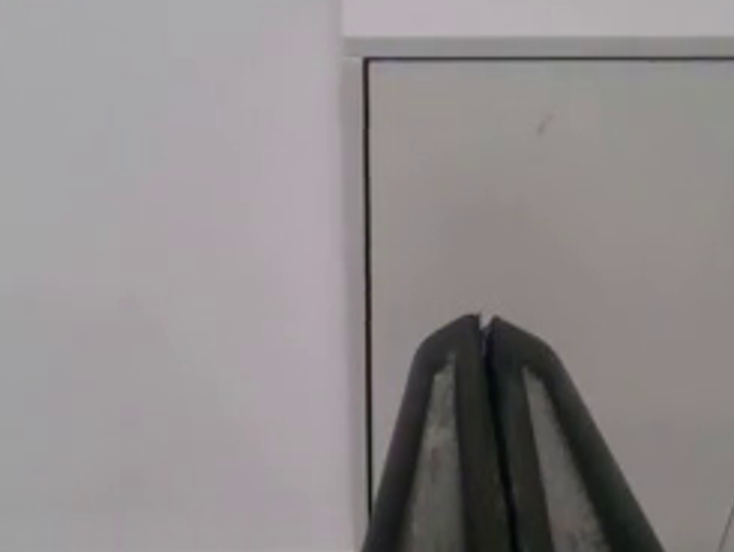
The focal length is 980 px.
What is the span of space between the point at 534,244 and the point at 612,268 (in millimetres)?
47

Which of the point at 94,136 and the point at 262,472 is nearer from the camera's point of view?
the point at 94,136

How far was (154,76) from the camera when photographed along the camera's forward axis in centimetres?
74.4

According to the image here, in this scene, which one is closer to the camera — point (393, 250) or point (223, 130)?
point (393, 250)

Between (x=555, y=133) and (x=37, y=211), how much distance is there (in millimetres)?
484

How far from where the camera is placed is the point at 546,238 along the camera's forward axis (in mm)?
498

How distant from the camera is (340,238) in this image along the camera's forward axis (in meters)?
0.806

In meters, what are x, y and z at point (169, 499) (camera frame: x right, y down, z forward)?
(-0.200, 0.226, 0.982)

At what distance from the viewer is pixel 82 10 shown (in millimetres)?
719

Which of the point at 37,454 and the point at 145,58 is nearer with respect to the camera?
the point at 145,58

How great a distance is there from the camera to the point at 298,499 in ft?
3.244

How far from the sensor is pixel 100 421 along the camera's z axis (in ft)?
3.029

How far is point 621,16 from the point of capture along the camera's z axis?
0.462 m

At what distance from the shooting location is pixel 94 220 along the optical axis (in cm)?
80.6

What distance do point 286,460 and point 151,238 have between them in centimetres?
27.3

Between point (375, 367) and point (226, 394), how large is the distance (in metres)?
0.407

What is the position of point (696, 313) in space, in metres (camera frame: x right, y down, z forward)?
(0.181, 0.021, 0.534)

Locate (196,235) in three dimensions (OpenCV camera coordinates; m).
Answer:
(-0.139, -0.031, 0.814)

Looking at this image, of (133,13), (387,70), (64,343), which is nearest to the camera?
(387,70)

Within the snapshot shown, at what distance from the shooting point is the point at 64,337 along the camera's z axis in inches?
34.20

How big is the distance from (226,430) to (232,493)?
3.39 inches

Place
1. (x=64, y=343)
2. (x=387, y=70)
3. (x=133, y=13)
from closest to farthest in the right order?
1. (x=387, y=70)
2. (x=133, y=13)
3. (x=64, y=343)

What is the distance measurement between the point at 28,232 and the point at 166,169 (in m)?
0.130
